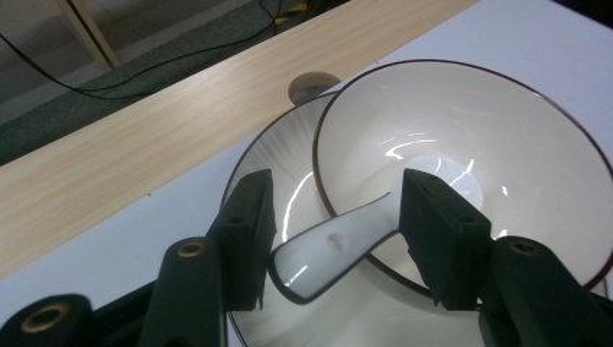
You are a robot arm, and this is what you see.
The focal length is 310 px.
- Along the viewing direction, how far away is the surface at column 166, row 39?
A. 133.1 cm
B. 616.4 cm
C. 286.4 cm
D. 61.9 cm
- A
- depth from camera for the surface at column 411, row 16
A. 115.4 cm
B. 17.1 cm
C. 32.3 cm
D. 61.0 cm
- C
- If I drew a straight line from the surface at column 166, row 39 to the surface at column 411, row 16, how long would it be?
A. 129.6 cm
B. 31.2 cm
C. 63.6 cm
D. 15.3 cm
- A
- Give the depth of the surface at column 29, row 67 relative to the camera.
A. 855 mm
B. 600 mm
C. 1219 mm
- C
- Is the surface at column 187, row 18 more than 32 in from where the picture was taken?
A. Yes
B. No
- A
